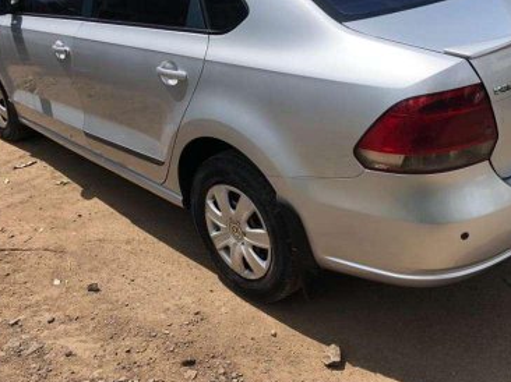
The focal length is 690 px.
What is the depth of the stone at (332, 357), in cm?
273.2
